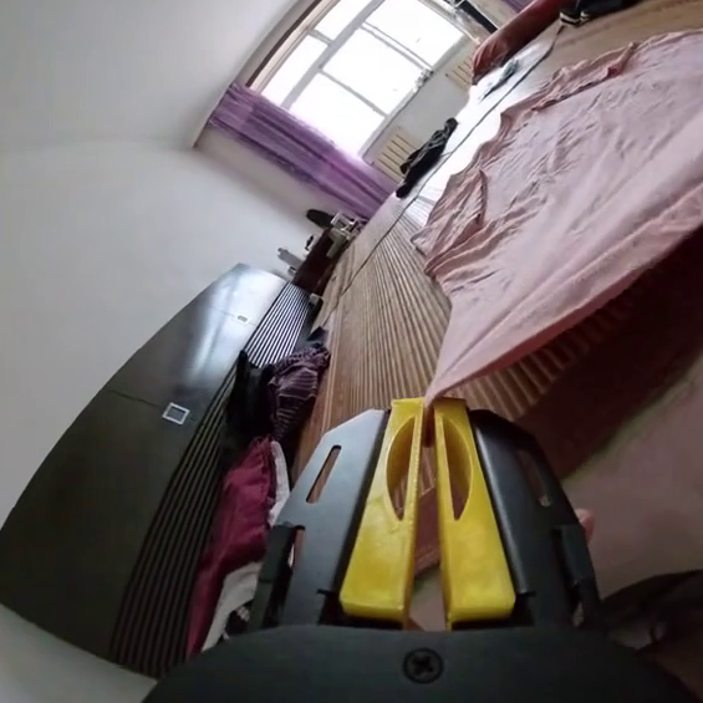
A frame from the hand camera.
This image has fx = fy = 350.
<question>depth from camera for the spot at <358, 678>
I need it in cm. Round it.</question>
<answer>4</answer>
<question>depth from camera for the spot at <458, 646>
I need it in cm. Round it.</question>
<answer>4</answer>
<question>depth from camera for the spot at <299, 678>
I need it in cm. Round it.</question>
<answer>4</answer>
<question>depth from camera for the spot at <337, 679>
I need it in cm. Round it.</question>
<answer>4</answer>
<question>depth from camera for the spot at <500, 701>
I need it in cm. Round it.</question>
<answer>3</answer>
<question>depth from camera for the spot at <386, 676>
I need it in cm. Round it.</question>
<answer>4</answer>
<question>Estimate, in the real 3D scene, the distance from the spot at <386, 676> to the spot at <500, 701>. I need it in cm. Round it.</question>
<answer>2</answer>
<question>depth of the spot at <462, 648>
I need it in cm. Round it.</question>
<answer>4</answer>
